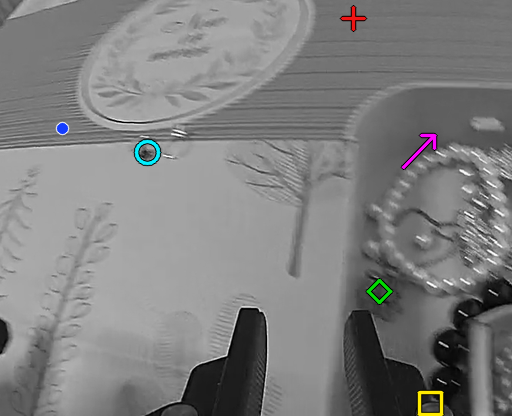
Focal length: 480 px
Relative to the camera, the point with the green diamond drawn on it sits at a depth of 0.201 m.
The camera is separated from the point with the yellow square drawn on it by 0.079 m.
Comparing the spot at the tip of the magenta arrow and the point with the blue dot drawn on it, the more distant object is the point with the blue dot drawn on it.
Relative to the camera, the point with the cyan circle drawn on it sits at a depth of 0.305 m.
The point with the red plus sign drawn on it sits 0.332 m from the camera.
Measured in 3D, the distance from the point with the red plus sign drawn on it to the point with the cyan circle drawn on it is 0.182 m.
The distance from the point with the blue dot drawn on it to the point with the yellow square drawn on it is 0.347 m.
